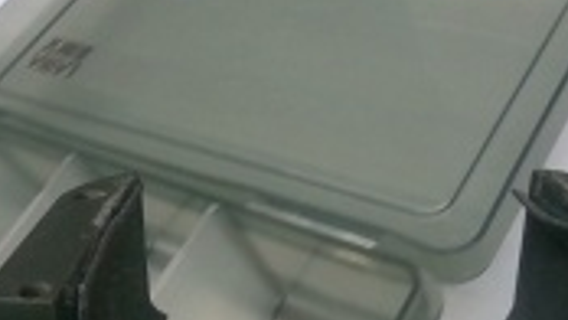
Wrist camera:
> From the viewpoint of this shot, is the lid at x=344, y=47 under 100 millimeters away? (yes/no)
No
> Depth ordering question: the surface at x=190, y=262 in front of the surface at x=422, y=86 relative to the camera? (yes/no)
Yes
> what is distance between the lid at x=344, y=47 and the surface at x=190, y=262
107 millimeters
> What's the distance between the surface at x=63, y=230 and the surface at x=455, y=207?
113 millimeters
